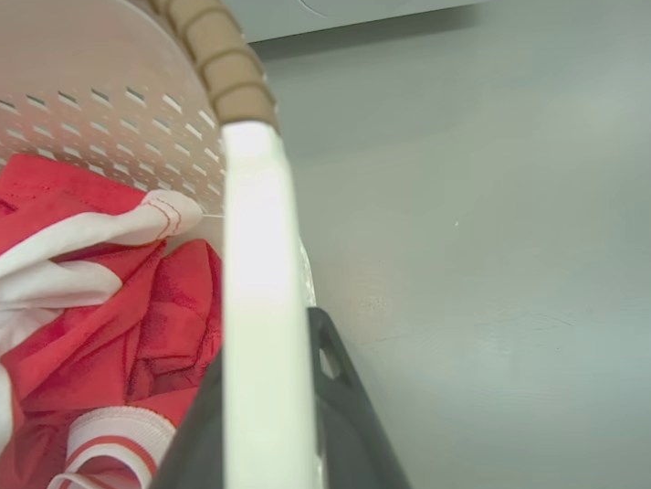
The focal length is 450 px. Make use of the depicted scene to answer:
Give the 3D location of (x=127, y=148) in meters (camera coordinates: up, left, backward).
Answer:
(0.039, 0.082, -0.188)

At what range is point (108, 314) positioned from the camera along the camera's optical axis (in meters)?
0.17

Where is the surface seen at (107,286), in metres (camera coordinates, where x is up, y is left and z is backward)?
(-0.016, 0.083, -0.167)

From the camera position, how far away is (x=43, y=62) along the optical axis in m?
0.16

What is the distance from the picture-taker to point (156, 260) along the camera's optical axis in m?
0.19

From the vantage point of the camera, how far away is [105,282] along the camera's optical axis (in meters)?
0.17

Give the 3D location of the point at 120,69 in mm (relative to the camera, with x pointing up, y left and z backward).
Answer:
(58, 69, -157)

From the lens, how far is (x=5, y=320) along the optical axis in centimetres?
14.7

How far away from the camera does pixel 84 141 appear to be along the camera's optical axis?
0.19m

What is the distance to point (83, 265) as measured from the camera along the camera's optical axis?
160 mm

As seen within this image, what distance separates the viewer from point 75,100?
0.17 m

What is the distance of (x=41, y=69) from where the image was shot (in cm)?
16.2
